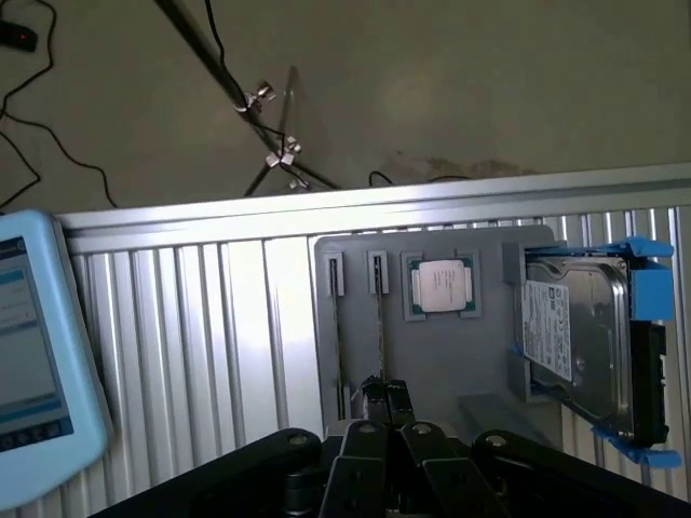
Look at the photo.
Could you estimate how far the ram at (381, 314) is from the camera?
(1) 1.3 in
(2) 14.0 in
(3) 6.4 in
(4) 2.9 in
2
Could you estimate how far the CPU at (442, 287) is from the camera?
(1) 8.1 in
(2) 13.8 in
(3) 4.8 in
2
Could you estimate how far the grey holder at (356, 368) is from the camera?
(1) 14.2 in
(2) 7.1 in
1
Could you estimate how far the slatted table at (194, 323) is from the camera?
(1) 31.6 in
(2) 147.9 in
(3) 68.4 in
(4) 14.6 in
4
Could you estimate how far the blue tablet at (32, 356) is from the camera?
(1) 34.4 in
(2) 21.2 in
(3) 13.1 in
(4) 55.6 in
3
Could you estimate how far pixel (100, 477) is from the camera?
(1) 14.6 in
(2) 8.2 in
1
